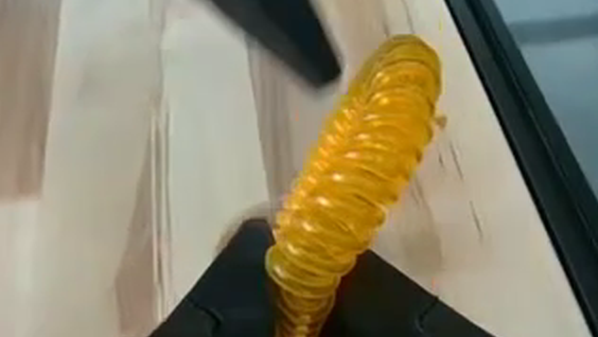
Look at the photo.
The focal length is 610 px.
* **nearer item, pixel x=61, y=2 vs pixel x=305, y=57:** pixel x=305, y=57
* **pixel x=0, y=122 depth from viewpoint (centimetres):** 25.0
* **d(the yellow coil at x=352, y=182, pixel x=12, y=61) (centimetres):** 23.8
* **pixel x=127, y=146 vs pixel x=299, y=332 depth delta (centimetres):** 15.9
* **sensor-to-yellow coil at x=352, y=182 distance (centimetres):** 8.5
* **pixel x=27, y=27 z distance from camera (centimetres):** 28.3
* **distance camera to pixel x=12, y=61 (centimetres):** 27.0
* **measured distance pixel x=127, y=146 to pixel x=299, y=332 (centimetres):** 17.6
